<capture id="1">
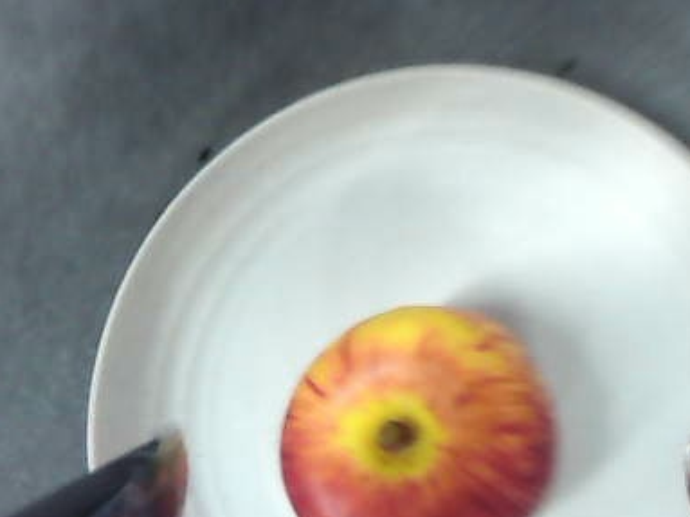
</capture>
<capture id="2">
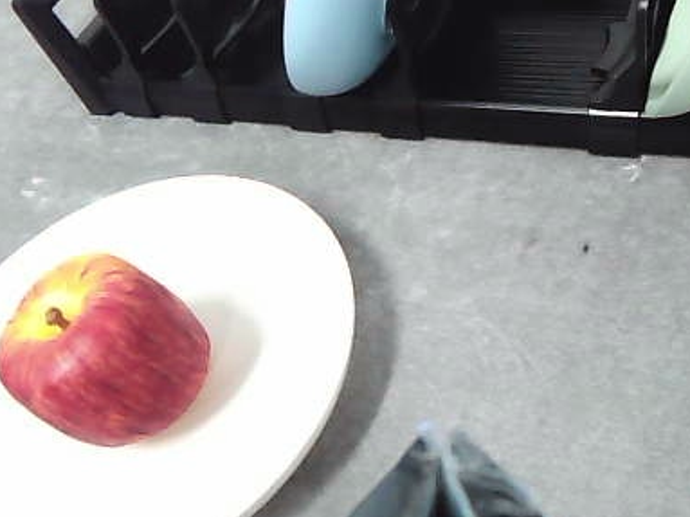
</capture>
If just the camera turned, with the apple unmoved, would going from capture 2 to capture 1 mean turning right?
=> no
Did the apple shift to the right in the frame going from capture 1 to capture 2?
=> no
